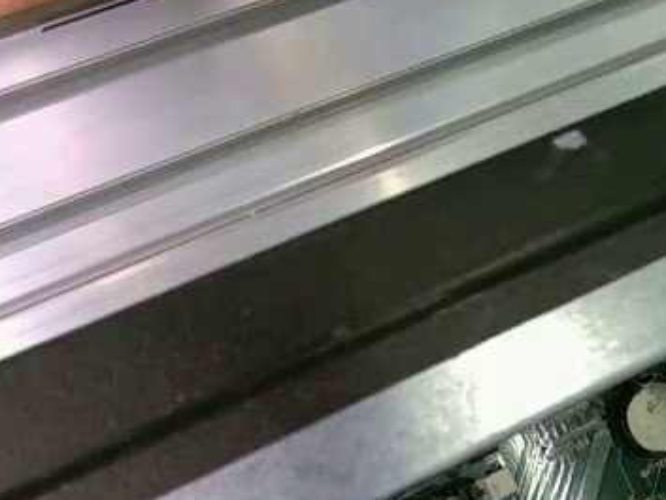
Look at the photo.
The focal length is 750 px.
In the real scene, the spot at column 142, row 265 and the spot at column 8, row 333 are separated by 1.6in, point to point.
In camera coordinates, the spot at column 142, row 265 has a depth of 8.7in.
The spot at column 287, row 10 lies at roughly 9.9in from the camera.
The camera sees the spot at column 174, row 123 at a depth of 9.2in.
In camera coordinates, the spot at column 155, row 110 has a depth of 9.3in.
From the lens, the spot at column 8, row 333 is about 8.2in away.
